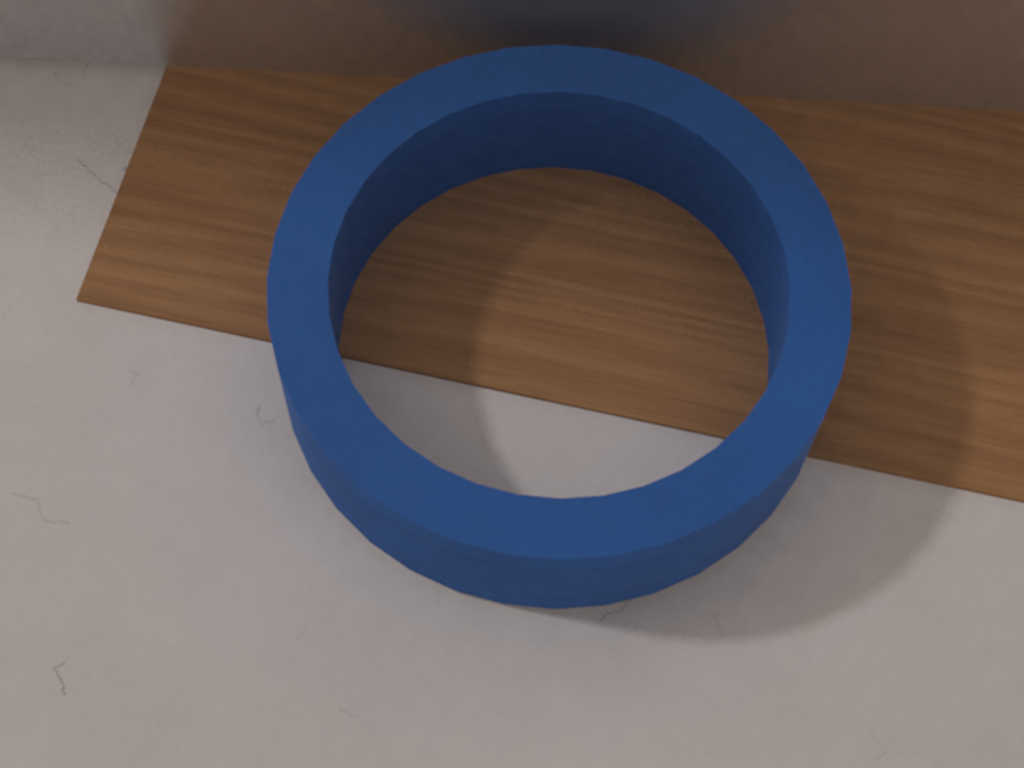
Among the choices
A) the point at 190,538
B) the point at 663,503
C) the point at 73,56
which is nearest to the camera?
the point at 663,503

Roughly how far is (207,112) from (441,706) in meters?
0.123

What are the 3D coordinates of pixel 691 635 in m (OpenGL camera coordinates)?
(0.029, -0.041, -0.280)

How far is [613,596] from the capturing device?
27.7 centimetres

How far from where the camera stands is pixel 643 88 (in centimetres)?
29.7

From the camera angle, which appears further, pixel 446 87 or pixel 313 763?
pixel 446 87

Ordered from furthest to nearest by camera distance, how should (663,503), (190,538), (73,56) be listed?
(73,56) > (190,538) > (663,503)

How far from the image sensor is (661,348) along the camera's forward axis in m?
0.302

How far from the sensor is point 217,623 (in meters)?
0.279

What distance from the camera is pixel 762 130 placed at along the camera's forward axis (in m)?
0.293

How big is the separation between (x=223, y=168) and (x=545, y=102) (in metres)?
0.063

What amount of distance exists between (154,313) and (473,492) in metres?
0.076

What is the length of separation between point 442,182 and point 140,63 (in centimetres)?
6.5

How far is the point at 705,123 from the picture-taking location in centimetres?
29.4

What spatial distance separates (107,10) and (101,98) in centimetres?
1.9

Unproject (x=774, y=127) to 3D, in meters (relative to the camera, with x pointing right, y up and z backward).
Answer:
(0.050, 0.049, -0.322)

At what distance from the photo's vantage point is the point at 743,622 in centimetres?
28.1

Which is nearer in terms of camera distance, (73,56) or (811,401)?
(811,401)

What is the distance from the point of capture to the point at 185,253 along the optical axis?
1.012 feet

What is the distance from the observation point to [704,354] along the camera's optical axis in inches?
11.86

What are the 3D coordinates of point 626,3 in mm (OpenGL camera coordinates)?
(20, 68, -302)

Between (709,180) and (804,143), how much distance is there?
3.0 cm
